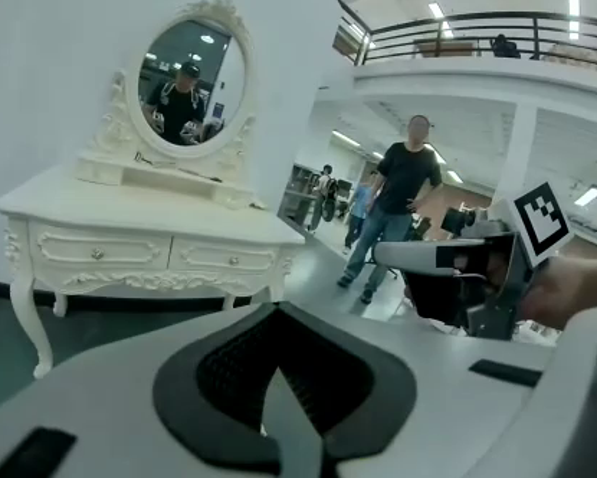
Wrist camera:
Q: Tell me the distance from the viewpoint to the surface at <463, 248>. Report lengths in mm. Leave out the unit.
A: 170
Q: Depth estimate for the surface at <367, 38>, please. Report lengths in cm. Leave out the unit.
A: 233.2
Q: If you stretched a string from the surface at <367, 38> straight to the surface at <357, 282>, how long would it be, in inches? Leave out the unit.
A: 134.0
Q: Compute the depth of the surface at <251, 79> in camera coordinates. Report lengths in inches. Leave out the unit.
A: 30.1
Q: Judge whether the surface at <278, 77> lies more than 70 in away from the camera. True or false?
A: false
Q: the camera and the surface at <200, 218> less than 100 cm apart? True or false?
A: true
